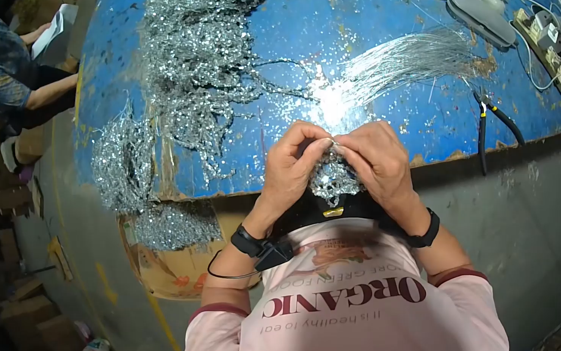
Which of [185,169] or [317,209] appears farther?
[317,209]

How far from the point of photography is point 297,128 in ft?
0.900

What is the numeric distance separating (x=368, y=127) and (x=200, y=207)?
925 millimetres

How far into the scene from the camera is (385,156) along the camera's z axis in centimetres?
23.5

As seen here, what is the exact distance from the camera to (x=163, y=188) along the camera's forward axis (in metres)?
0.432

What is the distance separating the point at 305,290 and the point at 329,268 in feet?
0.168

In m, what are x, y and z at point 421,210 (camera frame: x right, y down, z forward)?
(0.192, 0.052, 0.275)

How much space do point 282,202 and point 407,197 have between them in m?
0.158

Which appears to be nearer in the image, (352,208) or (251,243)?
(251,243)

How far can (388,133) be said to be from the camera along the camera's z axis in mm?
247

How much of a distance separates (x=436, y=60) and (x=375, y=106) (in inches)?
5.65

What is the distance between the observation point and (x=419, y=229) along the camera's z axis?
0.277 m

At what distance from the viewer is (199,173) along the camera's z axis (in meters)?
0.405

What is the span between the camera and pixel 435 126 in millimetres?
305

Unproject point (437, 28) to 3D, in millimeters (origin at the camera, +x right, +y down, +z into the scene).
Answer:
(279, -257, 282)

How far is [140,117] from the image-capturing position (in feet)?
1.428

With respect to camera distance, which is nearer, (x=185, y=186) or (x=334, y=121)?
(x=334, y=121)

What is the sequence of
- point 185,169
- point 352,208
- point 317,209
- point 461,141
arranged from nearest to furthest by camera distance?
point 461,141 < point 185,169 < point 352,208 < point 317,209

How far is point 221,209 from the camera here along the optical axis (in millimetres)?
880

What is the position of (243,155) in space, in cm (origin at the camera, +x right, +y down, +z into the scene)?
(-6.1, -3.4, 38.5)

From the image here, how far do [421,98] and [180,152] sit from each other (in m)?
0.438

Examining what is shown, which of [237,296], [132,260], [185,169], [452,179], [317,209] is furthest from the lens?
[132,260]

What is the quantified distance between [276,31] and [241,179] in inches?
10.50
